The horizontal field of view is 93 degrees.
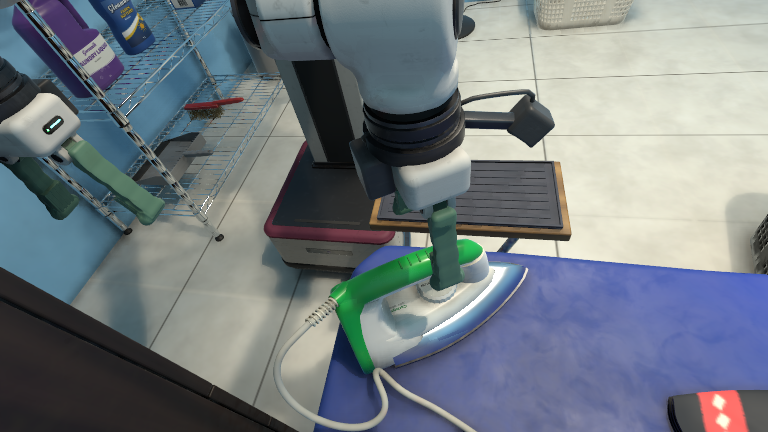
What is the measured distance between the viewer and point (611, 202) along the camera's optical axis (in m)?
1.209

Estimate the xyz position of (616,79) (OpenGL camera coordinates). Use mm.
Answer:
(1015, 596, -1608)

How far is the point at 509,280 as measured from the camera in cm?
45.5

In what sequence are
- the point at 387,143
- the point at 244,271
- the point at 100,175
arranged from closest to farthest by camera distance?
the point at 387,143 < the point at 100,175 < the point at 244,271

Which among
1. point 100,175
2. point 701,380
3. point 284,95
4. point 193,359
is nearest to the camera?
point 100,175

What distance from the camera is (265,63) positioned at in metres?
1.975

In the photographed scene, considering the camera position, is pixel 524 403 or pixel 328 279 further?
pixel 328 279

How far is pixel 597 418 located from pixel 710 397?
109 millimetres

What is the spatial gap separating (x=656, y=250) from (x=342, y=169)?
961 millimetres

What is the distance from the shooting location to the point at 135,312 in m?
1.217

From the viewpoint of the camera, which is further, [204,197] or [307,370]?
[204,197]

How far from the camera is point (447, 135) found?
0.231 m

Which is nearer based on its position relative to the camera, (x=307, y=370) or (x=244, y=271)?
(x=307, y=370)

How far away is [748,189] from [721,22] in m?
1.132

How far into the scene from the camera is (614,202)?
47.51 inches

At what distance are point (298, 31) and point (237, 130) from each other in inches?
69.94

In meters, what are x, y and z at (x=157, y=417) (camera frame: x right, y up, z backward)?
(-0.257, -0.229, -0.419)

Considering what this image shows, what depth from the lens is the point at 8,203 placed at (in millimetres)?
1094

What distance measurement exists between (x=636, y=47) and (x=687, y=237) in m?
1.113

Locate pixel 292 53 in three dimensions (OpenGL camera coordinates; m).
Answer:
(-0.050, 0.090, -0.203)

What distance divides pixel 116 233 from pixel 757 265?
82.36 inches

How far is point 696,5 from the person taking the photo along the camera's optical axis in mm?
1890

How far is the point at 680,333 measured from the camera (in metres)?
0.413
